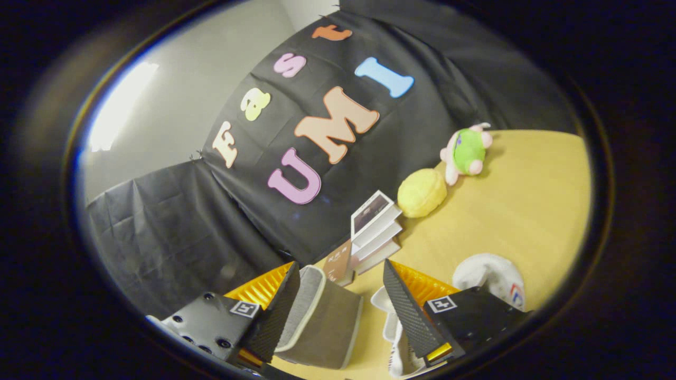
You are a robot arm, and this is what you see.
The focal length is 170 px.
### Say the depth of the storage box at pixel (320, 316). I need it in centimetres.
about 24.6 centimetres

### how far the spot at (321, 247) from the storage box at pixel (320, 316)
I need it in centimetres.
about 91.1 centimetres

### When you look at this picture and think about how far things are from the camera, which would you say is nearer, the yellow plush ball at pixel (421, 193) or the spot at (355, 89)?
the yellow plush ball at pixel (421, 193)

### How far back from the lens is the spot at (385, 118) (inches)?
about 30.4 inches

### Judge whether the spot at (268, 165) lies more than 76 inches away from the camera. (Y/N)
N

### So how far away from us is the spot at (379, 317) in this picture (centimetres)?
about 26.5 centimetres

